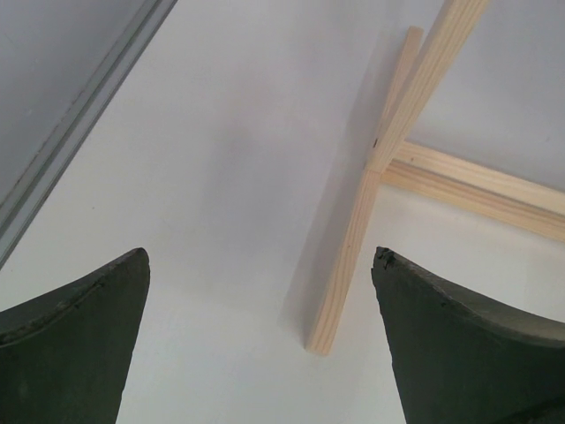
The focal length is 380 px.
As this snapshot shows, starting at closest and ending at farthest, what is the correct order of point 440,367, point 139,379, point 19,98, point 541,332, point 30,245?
1. point 541,332
2. point 440,367
3. point 139,379
4. point 30,245
5. point 19,98

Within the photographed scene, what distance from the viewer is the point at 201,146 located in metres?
0.291

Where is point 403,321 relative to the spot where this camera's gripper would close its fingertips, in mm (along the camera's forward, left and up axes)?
(-31, -46, -15)

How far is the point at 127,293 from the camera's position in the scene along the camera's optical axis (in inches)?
4.79

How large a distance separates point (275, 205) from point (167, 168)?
8.7cm

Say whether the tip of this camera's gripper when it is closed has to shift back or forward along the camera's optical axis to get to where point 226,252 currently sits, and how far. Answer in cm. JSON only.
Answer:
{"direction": "forward", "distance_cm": 11.0}

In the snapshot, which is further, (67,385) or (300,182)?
(300,182)

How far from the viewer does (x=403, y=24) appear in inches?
13.96

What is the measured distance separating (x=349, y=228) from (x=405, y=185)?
0.196 feet

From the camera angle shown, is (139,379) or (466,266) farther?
(466,266)

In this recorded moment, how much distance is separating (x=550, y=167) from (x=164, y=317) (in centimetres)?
30.7

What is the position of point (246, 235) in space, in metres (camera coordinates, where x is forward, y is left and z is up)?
(0.264, 0.025, -0.016)

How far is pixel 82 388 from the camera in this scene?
0.092 meters

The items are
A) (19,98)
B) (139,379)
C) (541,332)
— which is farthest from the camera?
(19,98)

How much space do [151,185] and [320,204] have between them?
125mm

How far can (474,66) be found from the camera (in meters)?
0.339

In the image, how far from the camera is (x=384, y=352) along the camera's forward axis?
240 millimetres

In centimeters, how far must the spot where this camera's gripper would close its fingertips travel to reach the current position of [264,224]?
12.0

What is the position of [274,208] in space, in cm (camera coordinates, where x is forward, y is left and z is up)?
(27.4, 0.6, 0.2)

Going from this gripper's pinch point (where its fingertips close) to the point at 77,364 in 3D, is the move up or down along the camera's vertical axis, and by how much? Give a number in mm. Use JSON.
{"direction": "down", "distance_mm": 19}

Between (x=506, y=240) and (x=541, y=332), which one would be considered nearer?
(x=541, y=332)

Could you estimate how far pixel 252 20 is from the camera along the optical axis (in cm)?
34.7

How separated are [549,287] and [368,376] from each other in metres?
0.140

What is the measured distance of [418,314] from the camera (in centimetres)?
10.7

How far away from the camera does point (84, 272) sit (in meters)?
0.247

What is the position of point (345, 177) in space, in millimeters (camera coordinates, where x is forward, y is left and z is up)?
(287, -47, 25)

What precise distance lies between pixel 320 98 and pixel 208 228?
143mm
